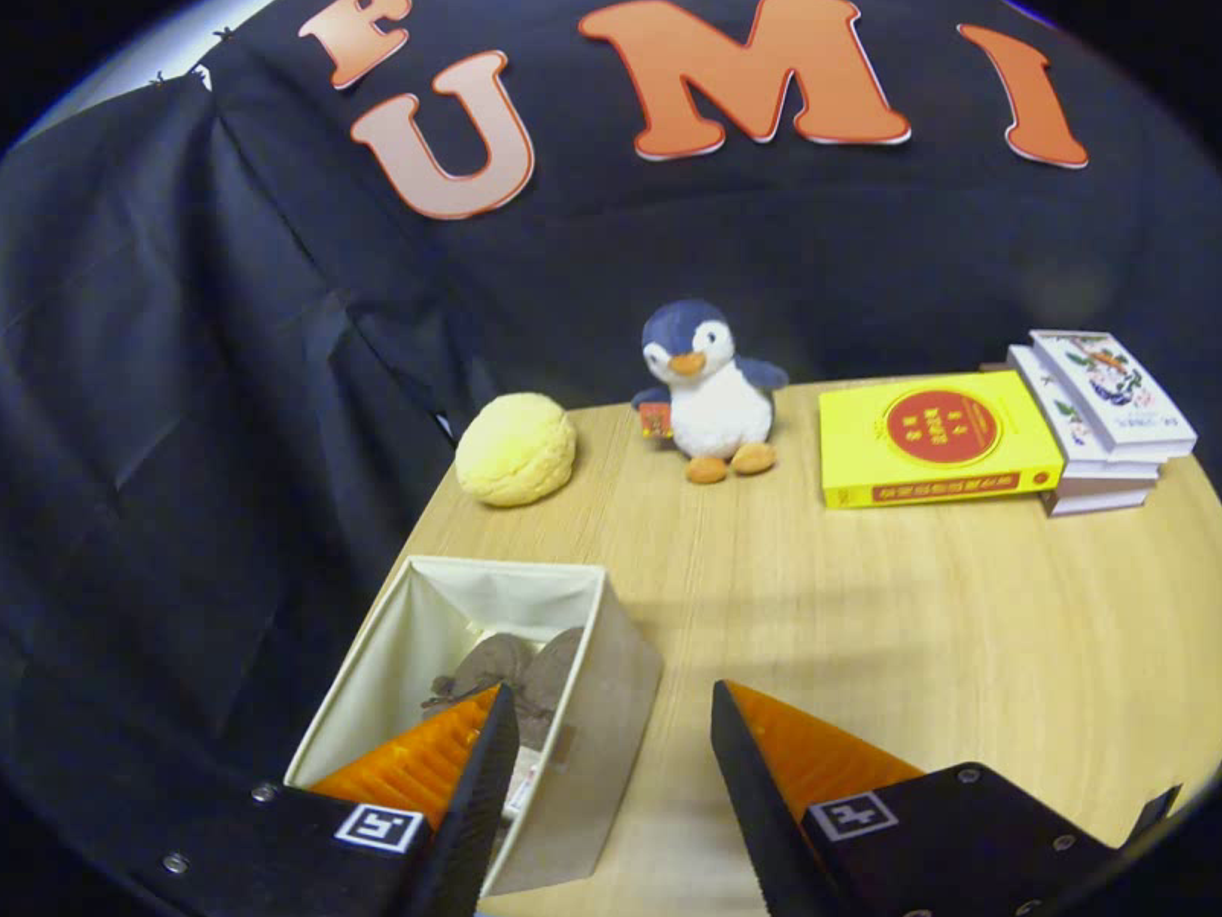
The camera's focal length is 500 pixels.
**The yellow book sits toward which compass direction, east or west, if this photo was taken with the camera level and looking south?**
west

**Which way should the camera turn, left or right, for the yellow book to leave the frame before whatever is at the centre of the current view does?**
left

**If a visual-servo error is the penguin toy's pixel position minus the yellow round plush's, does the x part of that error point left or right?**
right

